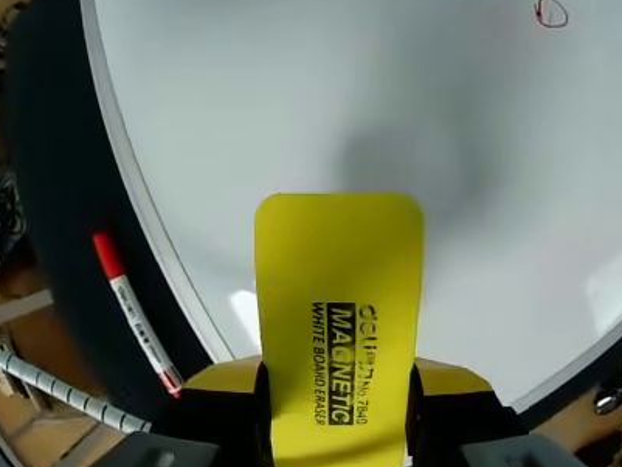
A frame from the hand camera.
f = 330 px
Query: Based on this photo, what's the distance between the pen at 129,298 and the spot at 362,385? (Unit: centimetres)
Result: About 20.1 centimetres apart.
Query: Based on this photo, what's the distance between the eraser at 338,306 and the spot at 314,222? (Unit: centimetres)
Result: About 2.4 centimetres apart.
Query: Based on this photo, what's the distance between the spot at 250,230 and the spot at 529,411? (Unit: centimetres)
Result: About 27.0 centimetres apart.
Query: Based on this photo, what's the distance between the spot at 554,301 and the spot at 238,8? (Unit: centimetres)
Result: About 31.1 centimetres apart.
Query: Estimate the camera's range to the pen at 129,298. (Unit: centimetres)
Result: The camera is 21.9 centimetres from the pen at 129,298.
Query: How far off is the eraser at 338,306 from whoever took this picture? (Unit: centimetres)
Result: Roughly 8.8 centimetres.
